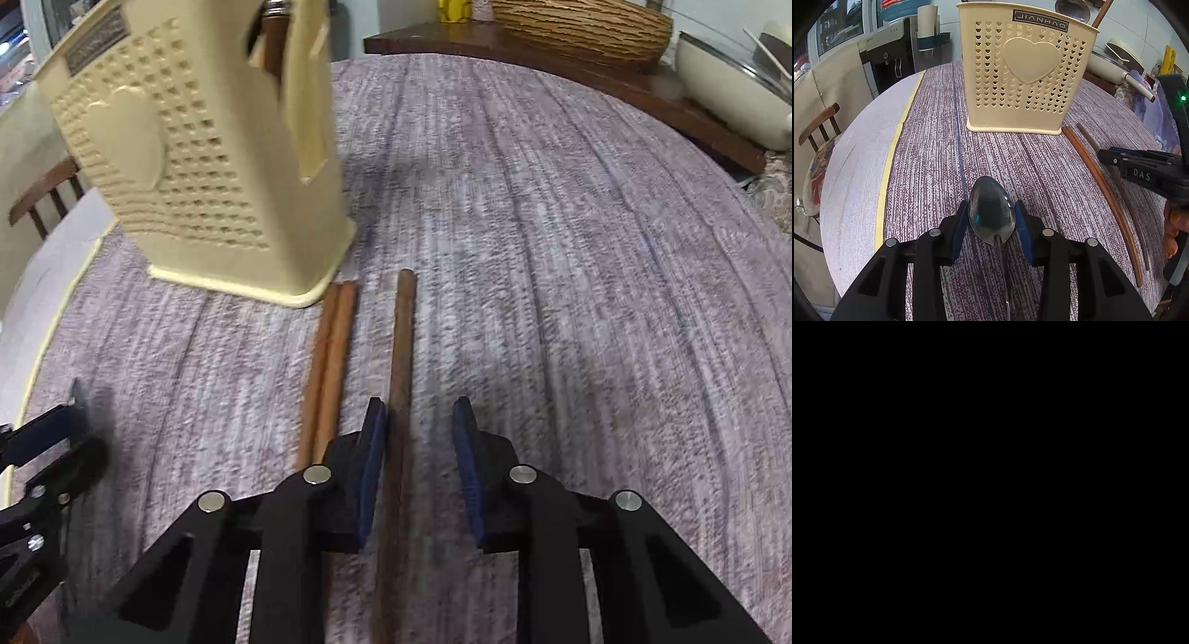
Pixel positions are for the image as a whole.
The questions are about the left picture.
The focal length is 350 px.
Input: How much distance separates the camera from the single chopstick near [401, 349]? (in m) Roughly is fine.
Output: 0.14 m
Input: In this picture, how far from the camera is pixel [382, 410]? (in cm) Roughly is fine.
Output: 12 cm
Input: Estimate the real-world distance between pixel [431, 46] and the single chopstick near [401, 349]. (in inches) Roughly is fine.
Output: 25 in
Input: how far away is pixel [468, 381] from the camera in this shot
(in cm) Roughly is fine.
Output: 14 cm
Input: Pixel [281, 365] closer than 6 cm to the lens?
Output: no
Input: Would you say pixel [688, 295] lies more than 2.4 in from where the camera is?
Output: yes
